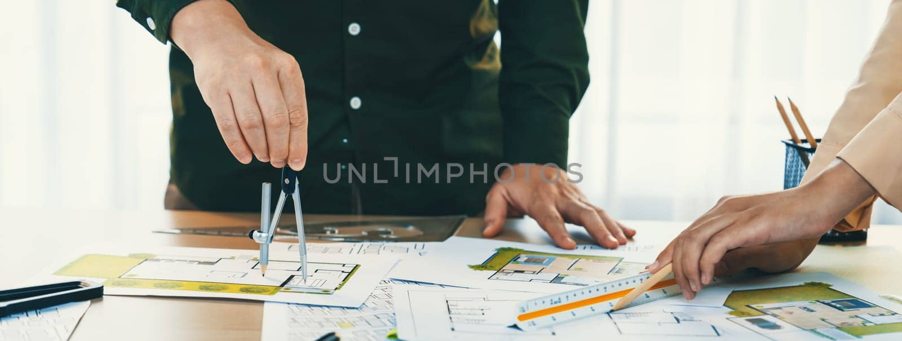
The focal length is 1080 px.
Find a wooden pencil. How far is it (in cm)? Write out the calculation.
Location: (791, 131)
Endpoints: (775, 96), (807, 166)
Size in pixels = √((807 - 775)² + (166 - 96)²) = 77 px
Real size ≈ 9.3 cm
Depth = focal length · real size / size in pixels = 1080 · 9.3 / 77 = 130.4 cm
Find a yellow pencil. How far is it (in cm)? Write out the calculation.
Location: (643, 287)
Endpoints: (611, 309), (672, 265)
Size in pixels = √((672 - 611)² + (309 - 265)²) = 75 px
Real size ≈ 7.2 cm
Depth = focal length · real size / size in pixels = 1080 · 7.2 / 75 = 103.7 cm
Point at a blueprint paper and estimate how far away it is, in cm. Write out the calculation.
Location: (229, 274)
Endpoints: (56, 269), (381, 277)
Size in pixels = √((381 - 56)² + (277 - 269)²) = 325 px
Real size ≈ 34.1 cm
Depth = focal length · real size / size in pixels = 1080 · 34.1 / 325 = 113.3 cm
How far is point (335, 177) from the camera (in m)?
1.571
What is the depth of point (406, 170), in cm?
160.0
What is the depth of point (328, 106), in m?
1.545
